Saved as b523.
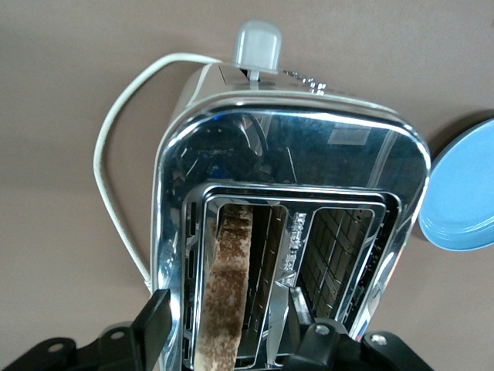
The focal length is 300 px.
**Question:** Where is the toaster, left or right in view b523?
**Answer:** Right

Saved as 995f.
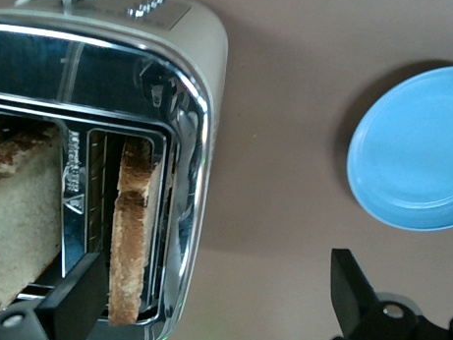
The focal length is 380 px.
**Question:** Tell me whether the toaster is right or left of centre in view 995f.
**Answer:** Left

